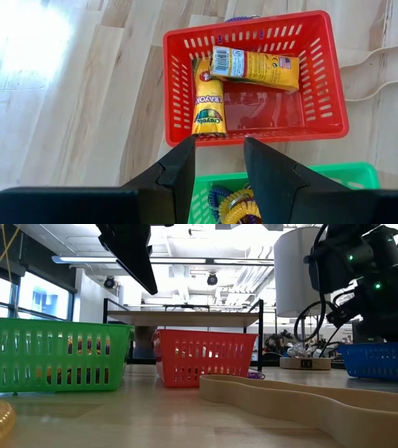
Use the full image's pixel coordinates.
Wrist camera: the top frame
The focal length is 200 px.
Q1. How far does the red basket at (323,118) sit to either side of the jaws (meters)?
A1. right by 0.102 meters

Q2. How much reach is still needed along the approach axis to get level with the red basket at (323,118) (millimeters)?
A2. 74 millimeters

